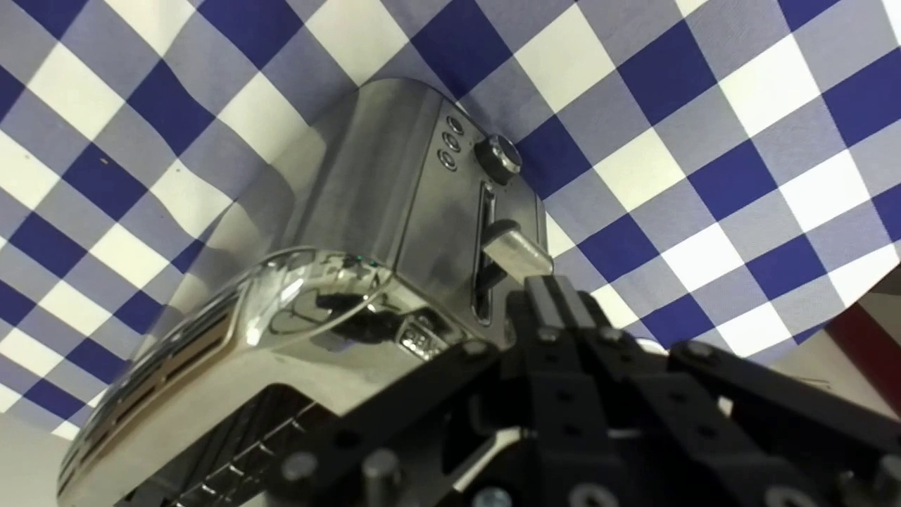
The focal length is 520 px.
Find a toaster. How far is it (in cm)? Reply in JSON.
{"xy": [367, 259], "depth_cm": 17.0}
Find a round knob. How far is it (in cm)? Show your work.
Location: (498, 157)
Opposite edges: (484, 140), (514, 175)
Span in pixels = sqrt((514 - 484)**2 + (175 - 140)**2) = 46 px
Real span ~ 2.4 cm
Depth = focal length * real span / span in pixels = 520 * 2.4 / 46 = 27.1 cm
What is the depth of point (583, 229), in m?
0.35
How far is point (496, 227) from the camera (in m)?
0.22
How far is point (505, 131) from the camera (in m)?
0.31
